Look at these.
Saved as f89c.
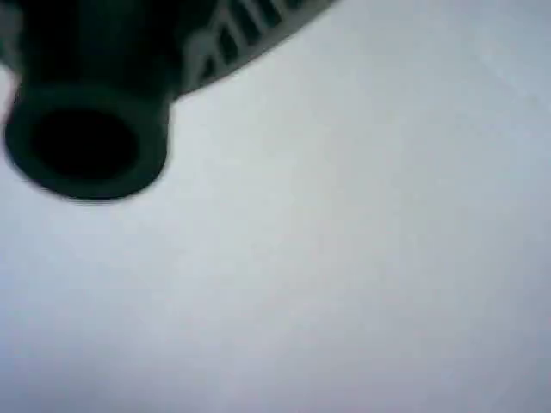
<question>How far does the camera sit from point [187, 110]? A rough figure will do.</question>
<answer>18 cm</answer>
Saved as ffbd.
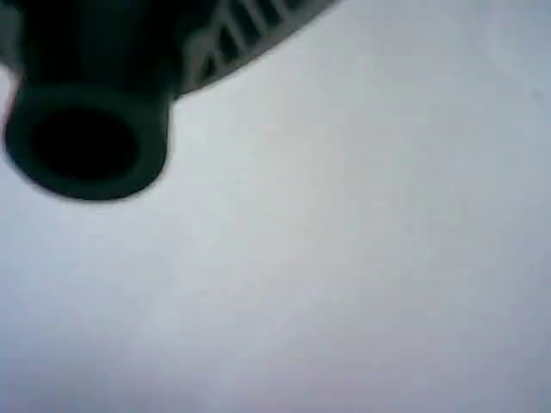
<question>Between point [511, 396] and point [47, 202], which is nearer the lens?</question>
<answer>Point [47, 202]</answer>
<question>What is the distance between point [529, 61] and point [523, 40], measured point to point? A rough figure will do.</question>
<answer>1 cm</answer>
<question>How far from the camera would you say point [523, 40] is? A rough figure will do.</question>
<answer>16 cm</answer>
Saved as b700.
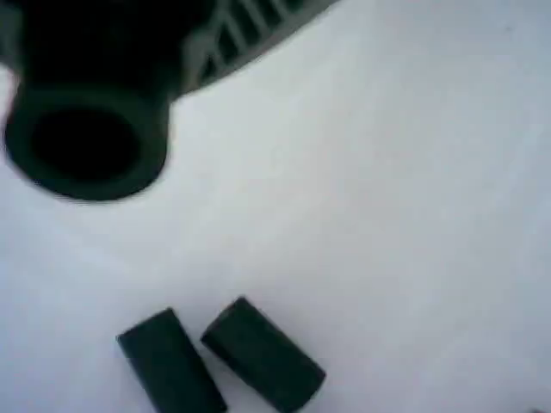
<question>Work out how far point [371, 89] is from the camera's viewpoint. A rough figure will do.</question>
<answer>27 cm</answer>
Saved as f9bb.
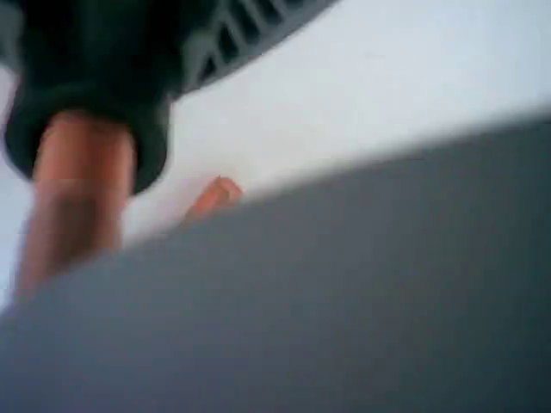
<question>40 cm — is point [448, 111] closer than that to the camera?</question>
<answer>Yes</answer>
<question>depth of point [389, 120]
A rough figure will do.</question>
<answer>30 cm</answer>
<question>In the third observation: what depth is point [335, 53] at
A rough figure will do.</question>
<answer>27 cm</answer>
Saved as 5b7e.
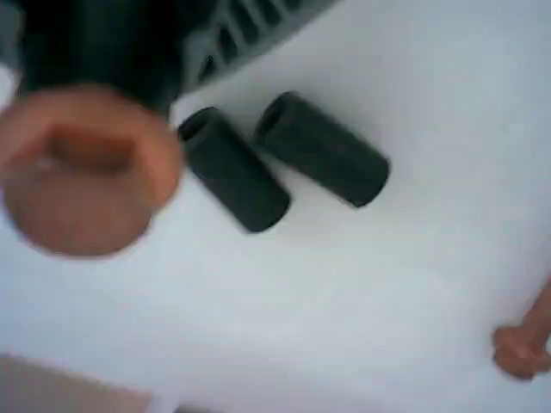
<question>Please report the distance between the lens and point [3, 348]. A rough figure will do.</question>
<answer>20 cm</answer>
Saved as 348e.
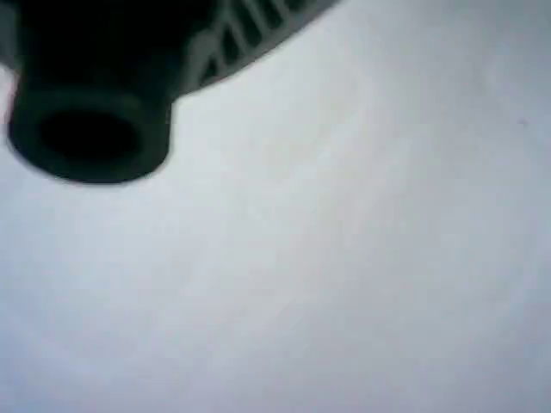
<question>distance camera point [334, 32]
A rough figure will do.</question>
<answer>23 cm</answer>
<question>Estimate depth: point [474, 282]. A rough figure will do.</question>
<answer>27 cm</answer>
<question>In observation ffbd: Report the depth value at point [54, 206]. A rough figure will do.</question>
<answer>20 cm</answer>
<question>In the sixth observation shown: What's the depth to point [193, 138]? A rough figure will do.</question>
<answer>24 cm</answer>
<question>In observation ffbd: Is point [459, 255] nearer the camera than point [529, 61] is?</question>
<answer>No</answer>
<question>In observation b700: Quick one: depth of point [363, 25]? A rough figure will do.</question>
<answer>27 cm</answer>
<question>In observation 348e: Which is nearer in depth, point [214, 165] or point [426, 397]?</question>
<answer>Point [214, 165]</answer>
